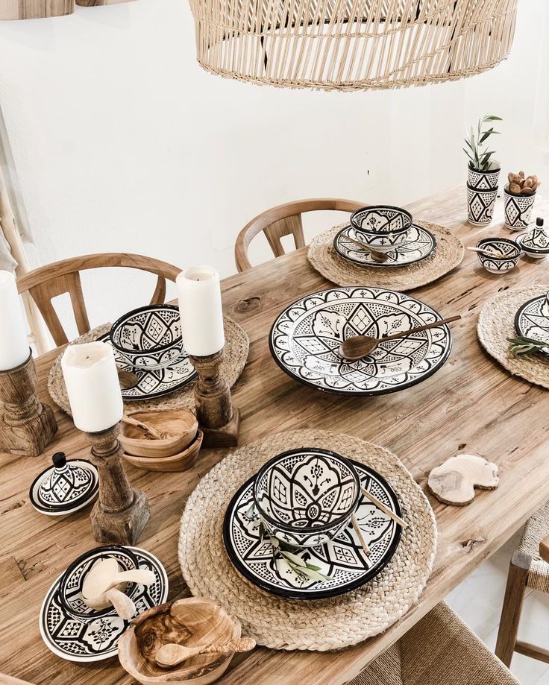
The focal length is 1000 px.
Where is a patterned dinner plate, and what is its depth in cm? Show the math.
Position in the image: (353, 317)
Opposite edges: (269, 338), (451, 343)
Span in the image = sqrt((451 - 269)^2 + (343 - 338)^2) = 182 px
Real span ≈ 33.9 cm
Distance = focal length * real span / span in the image = 1000 * 33.9 / 182 = 186.3 cm
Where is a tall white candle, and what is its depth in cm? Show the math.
Position in the image: (92, 386)
Opposite edges: (85, 344), (101, 430)
Span in the image = sqrt((101 - 85)^2 + (430 - 344)^2) = 87 px
Real span ≈ 12.1 cm
Distance = focal length * real span / span in the image = 1000 * 12.1 / 87 = 139.1 cm
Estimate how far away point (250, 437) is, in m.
1.686
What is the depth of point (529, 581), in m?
1.790
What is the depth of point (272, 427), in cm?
170.7
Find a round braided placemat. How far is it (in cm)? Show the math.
Position in the image: (306, 613)
Opposite edges: (181, 535), (430, 571)
Span in the image = sqrt((430 - 181)^2 + (571 - 535)^2) = 252 px
Real span ≈ 35.6 cm
Distance = focal length * real span / span in the image = 1000 * 35.6 / 252 = 141.3 cm
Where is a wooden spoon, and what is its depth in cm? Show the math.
Position in the image: (371, 343)
Opposite edges: (339, 352), (460, 317)
Span in the image = sqrt((460 - 339)^2 + (352 - 317)^2) = 126 px
Real span ≈ 23.3 cm
Distance = focal length * real span / span in the image = 1000 * 23.3 / 126 = 184.9 cm
